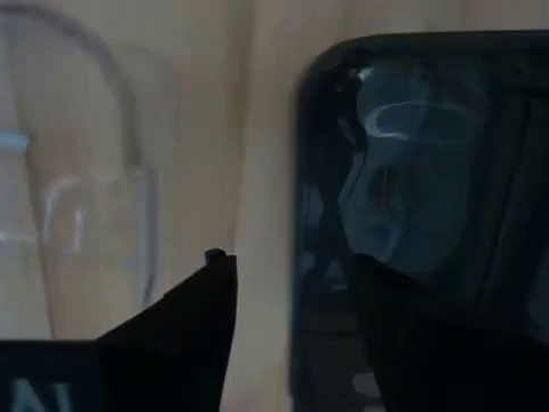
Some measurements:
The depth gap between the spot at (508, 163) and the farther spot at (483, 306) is 41 millimetres.
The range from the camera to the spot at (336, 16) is 213 millimetres.
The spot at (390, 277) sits 92 millimetres from the camera.
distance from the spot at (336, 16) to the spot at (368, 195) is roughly 112 millimetres
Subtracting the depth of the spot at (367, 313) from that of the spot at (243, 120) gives 137 millimetres.
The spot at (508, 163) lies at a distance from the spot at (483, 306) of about 113 millimetres.
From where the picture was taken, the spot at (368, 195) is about 252 millimetres away.
